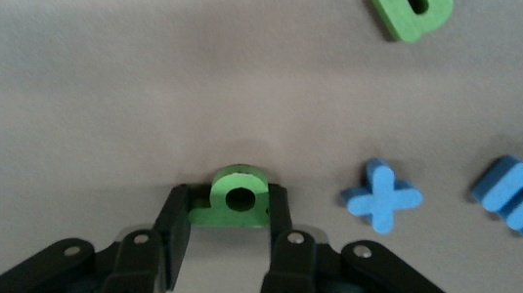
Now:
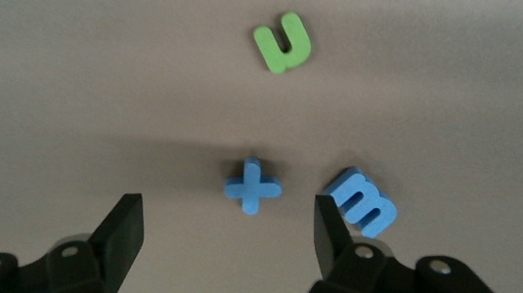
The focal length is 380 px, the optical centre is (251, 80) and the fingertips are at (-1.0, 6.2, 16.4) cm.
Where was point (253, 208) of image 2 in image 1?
[387, 224]
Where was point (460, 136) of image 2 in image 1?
out of view
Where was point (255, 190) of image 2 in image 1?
[388, 201]
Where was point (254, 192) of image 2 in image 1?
[387, 204]
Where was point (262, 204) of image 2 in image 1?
[398, 218]
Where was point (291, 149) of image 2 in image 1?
[426, 143]
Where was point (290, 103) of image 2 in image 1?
[423, 81]
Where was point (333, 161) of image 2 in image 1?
[481, 151]
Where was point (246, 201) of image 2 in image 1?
[377, 216]
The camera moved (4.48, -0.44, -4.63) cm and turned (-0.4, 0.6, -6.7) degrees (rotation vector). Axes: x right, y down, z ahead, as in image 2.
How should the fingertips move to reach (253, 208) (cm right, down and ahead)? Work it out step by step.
Same point in image 1: (387, 224)
Lens distortion: small
With the camera's turn undone = (387, 224) rotated by (0.4, -0.6, 6.7) degrees = (365, 235)
Shift in x = 365 - 253 = 112 px
Pixels from centre = 365 - 251 = 114 px
Depth = (focal length * move right - pixels from centre * move ahead) / shift = (380 * 4.48 - 114 * (-4.63)) / 112 = (1702.4 - (-527.82)) / 112 = 2230.22 / 112 = 19.9 cm
Right of the camera = (x - centre x) * depth / focal length = (253 - 251) * 19.9 / 380 = 0.1 cm
Down from the camera = (y - centre y) * depth / focal length = (208 - 80) * 19.9 / 380 = 6.7 cm
Offset = (right, down, depth) - fingertips = (0.1, 6.7, 19.9) - (-1.0, 6.2, 16.4) = (1.1, 0.5, 3.5) cm
If I closed now, would that point be between the fingertips? no
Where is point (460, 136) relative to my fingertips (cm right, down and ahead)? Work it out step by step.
Same point in image 1: out of view, so can't triangulate
Depth ≈ 19.6 cm
Right of the camera = (x - centre x) * depth / focal length = (460 - 251) * 19.6 / 380 = 10.8 cm
Down from the camera = (y - centre y) * depth / focal length = (136 - 80) * 19.6 / 380 = 2.9 cm
Offset = (right, down, depth) - fingertips = (10.8, 2.9, 19.6) - (-1.0, 6.2, 16.4) = (11.8, -3.3, 3.2) cm
If I closed now, would that point be between the fingertips? no
